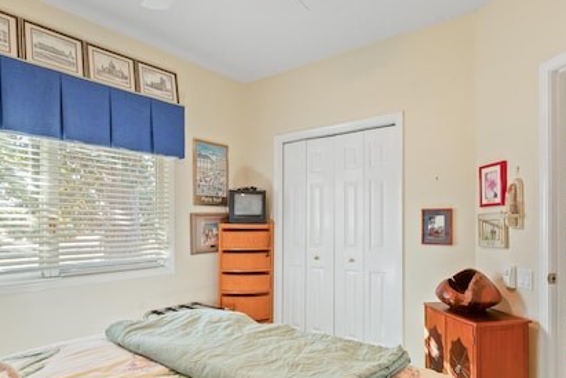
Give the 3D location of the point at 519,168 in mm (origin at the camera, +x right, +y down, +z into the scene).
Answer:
(1424, -112, 2118)

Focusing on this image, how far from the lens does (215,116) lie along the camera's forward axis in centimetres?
359

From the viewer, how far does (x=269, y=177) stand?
12.1 ft

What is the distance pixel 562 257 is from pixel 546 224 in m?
0.20

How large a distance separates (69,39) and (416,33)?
248 cm

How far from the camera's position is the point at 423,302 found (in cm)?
259

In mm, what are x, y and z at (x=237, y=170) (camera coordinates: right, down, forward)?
(-453, -171, 3757)

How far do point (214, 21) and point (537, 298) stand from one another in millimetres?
2789

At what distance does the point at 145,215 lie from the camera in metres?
3.03

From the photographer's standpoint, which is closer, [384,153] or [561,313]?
[561,313]

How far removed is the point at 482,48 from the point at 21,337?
3.53 meters

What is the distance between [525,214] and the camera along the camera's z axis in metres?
2.05

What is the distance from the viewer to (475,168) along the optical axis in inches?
98.8

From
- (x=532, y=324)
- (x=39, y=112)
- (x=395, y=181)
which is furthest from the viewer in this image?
(x=395, y=181)

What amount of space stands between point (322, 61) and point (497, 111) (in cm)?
161

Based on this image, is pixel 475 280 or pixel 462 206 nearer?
pixel 475 280

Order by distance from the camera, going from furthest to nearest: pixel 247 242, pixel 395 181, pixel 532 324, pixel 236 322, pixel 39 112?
pixel 247 242 > pixel 395 181 > pixel 39 112 > pixel 532 324 > pixel 236 322

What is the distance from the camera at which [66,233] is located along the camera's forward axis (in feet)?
8.37

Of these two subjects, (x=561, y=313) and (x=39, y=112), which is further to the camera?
(x=39, y=112)

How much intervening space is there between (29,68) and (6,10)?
0.34 meters

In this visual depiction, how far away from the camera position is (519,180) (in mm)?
2111

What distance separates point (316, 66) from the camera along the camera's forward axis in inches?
135

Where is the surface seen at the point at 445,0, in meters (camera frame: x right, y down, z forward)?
(1.09, -1.24, 2.48)
